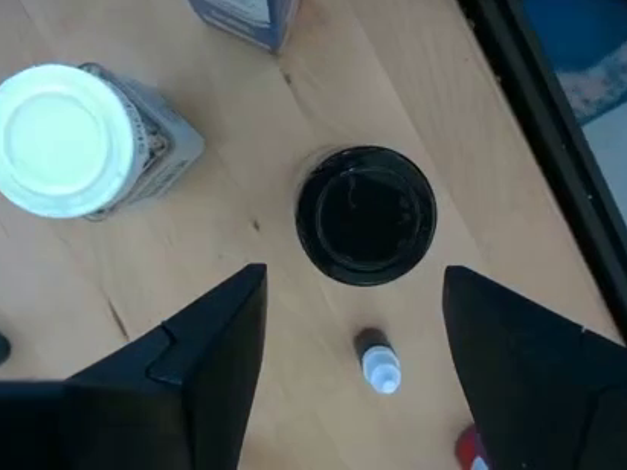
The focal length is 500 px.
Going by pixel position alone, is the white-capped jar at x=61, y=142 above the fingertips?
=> yes
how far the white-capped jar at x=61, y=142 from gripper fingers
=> roughly 9.6cm
